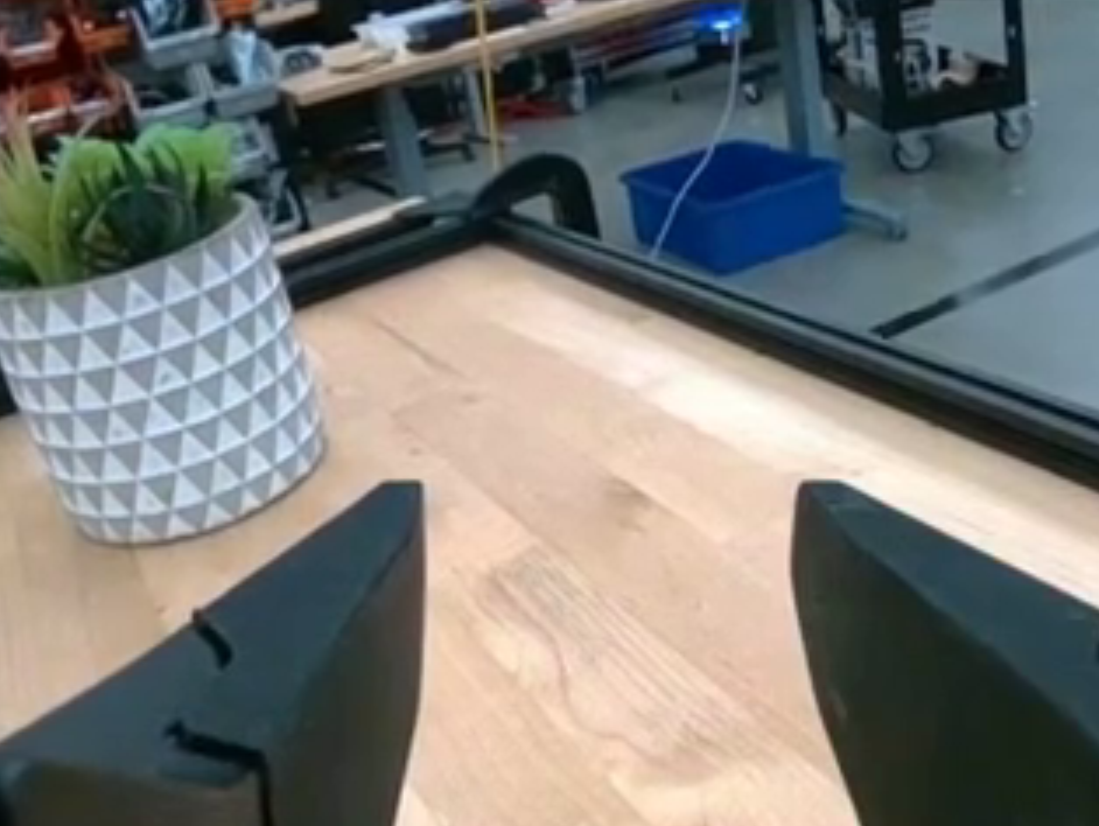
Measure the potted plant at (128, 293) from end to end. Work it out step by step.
True span ≈ 17.6 cm
Edge pixels: (82, 137), (200, 530)
Span in the image = √((200 - 82)² + (530 - 137)²) = 410 px
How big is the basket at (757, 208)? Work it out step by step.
True span ≈ 52.7 cm
Edge pixels: (635, 234), (837, 176)
Span in the image = √((837 - 635)² + (234 - 176)²) = 210 px
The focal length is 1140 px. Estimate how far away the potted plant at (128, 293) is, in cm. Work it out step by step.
Distance from the camera = focal length · true span / span in the image = 1140 · 17.6 / 410 = 48.9 cm
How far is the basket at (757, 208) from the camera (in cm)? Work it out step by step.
Distance from the camera = focal length · true span / span in the image = 1140 · 52.7 / 210 = 286.1 cm
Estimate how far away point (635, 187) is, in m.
3.08
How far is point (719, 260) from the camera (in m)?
2.79
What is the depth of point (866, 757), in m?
0.09
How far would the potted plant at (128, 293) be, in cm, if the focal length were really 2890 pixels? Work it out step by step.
Distance from the camera = focal length · true span / span in the image = 2890 · 17.6 / 410 = 124.1 cm
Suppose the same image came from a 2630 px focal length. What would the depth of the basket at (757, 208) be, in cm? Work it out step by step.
Distance from the camera = focal length · true span / span in the image = 2630 · 52.7 / 210 = 660.0 cm
